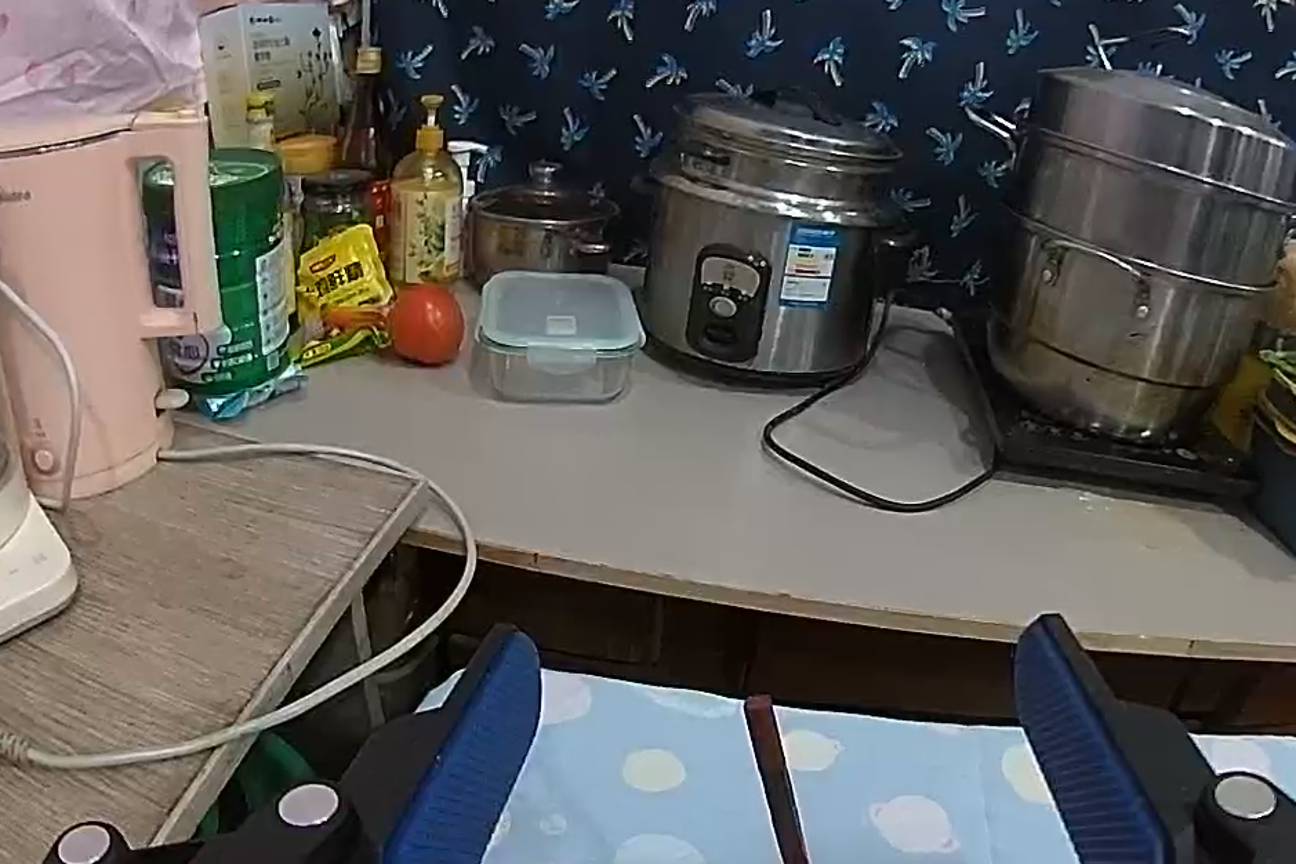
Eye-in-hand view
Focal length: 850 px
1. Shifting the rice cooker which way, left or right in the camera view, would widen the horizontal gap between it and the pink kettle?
Right.
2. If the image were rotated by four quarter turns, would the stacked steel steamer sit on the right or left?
Right.
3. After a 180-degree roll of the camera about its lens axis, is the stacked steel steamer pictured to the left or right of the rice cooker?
Left.
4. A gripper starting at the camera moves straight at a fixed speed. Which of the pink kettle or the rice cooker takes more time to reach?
The rice cooker.
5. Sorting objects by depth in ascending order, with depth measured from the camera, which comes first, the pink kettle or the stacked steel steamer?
The pink kettle.
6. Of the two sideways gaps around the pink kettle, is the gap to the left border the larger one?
No.
